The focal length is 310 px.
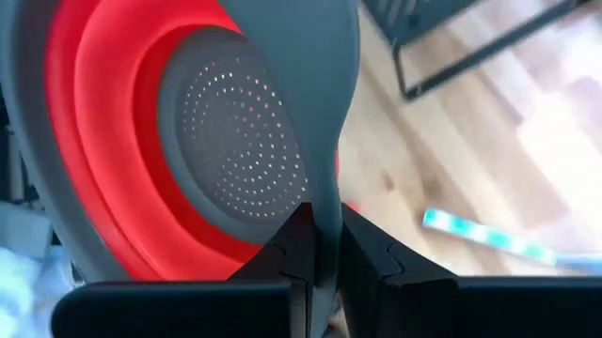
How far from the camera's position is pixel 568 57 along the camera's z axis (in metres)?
0.307

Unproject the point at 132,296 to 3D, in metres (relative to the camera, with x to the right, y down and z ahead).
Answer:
(-0.019, 0.015, 0.035)

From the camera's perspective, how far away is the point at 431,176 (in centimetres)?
33.7

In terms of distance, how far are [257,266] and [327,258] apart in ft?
0.105

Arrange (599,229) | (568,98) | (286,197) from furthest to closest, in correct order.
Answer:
1. (568,98)
2. (599,229)
3. (286,197)

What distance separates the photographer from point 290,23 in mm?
72

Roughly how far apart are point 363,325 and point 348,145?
31.9cm

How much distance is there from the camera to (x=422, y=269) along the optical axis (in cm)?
6.1

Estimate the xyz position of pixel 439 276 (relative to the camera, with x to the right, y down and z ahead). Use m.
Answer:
(0.027, 0.020, 0.057)

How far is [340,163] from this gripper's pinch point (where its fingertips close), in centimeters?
27.4

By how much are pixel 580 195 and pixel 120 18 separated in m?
0.389

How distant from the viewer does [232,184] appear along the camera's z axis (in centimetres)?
17.4

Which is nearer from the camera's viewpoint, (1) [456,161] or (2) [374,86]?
(1) [456,161]

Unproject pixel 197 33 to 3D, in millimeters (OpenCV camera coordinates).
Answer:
(-49, -66, 148)

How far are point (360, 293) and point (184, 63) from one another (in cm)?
14.3

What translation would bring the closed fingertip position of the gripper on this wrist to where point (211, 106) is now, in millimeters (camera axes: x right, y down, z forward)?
(-57, -52, 55)

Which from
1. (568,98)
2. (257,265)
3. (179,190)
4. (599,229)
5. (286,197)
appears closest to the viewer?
(257,265)

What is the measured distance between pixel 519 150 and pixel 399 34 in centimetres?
18.4

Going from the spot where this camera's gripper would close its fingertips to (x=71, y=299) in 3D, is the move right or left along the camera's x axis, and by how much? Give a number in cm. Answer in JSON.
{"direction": "left", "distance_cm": 3.7}

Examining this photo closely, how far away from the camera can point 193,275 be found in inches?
6.75

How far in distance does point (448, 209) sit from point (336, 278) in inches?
10.85

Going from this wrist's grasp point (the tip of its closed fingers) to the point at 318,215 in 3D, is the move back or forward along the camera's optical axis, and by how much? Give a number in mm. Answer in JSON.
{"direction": "back", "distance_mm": 23}

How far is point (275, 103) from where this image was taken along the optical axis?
0.143 metres

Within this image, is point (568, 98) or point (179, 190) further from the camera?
point (568, 98)

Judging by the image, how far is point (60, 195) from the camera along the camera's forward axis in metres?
0.175

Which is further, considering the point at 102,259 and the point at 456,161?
the point at 456,161

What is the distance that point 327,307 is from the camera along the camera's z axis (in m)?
0.096
